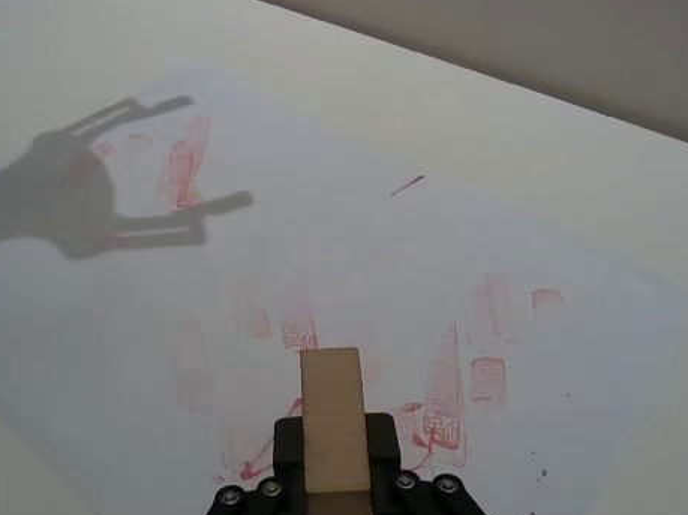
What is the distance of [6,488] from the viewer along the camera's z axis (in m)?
0.187

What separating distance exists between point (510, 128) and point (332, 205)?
96 mm

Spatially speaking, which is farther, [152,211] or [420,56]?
[420,56]

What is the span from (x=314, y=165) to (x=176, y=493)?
0.491ft

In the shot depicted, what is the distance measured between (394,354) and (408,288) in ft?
0.095

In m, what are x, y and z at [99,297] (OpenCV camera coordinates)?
(-0.096, 0.016, 0.228)

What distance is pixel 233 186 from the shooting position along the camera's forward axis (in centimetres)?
26.1

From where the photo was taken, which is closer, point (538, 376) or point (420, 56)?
point (538, 376)

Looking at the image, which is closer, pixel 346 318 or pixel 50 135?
pixel 346 318

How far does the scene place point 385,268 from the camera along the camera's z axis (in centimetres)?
23.6

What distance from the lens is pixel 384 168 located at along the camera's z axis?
0.267 m

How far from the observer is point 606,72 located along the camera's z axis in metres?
0.340

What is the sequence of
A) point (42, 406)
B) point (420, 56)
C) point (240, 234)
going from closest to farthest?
1. point (42, 406)
2. point (240, 234)
3. point (420, 56)

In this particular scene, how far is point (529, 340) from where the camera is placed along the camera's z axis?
0.219 metres

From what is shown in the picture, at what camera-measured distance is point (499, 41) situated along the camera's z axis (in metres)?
0.359

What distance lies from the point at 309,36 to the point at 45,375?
0.221 metres

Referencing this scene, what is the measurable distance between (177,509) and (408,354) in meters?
0.095

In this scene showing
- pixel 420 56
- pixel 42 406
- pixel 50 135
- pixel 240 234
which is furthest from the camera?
pixel 420 56

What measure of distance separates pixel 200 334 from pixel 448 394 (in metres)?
0.094

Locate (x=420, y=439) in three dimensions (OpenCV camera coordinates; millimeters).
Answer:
(26, 62, 197)

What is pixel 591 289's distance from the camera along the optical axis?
23.1cm

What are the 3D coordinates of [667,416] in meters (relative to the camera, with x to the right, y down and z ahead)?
(0.111, 0.055, 0.202)

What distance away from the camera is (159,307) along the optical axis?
0.226m
